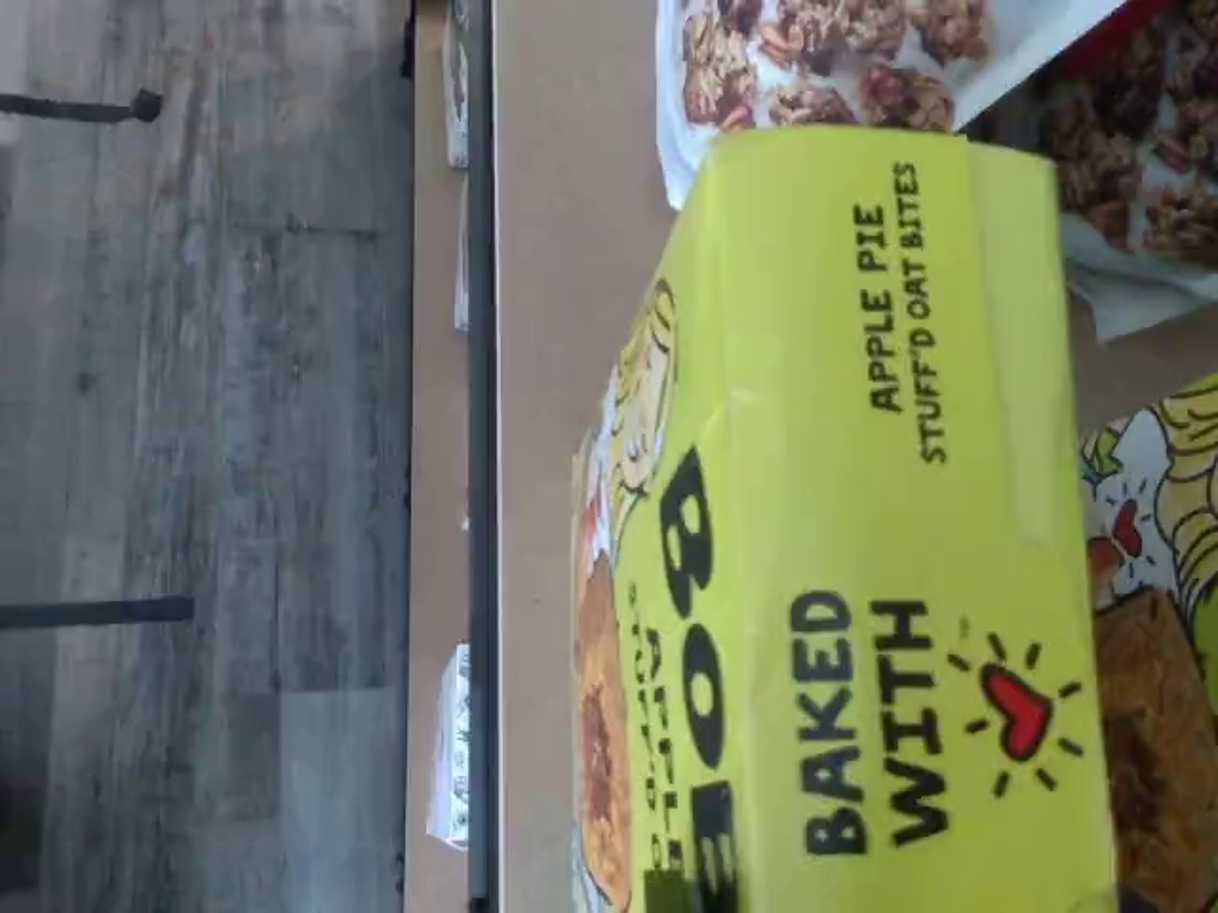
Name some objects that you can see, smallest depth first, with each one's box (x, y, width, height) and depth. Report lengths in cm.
- granola bag: [1081, 375, 137, 538]; 24.8 cm
- granola bag: [657, 0, 464, 209]; 28.2 cm
- granola bag: [995, 0, 223, 331]; 29.4 cm
- white box: [426, 643, 44, 207]; 72.8 cm

